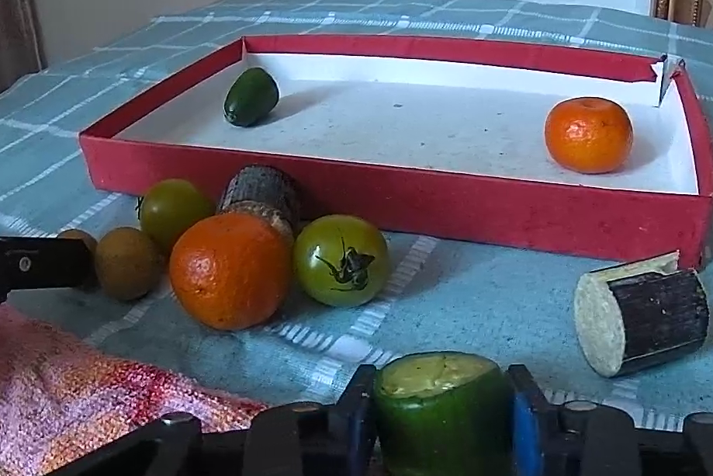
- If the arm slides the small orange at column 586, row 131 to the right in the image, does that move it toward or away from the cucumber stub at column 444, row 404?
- Away from
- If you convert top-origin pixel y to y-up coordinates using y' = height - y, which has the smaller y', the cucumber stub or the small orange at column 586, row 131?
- The cucumber stub
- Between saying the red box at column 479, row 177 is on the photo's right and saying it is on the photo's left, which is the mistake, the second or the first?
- The second
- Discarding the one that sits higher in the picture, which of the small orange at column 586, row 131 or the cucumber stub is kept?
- The cucumber stub
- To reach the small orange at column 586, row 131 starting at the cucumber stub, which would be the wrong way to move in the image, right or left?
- Left
